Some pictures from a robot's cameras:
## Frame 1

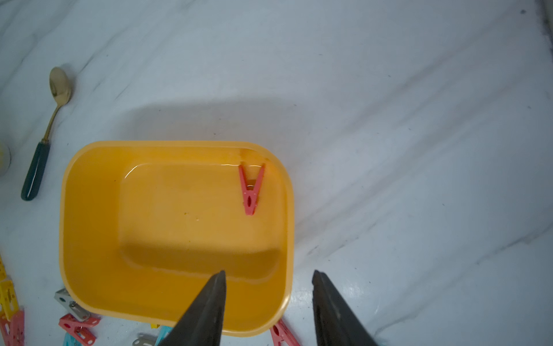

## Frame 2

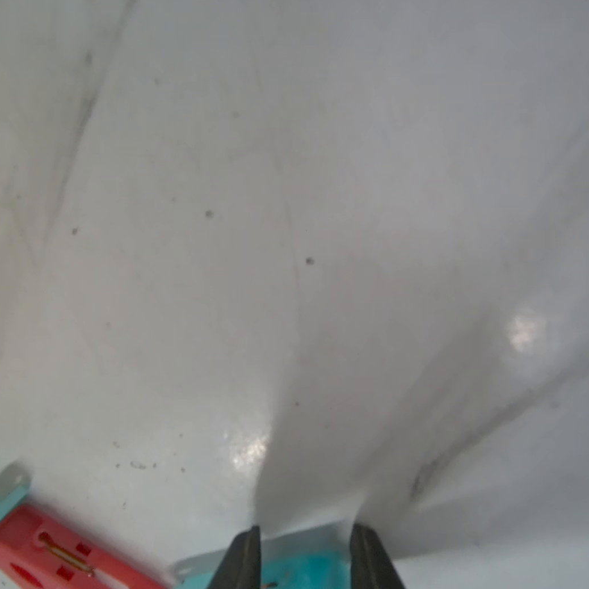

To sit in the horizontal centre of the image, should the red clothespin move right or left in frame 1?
right
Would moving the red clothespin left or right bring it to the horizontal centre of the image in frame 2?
right
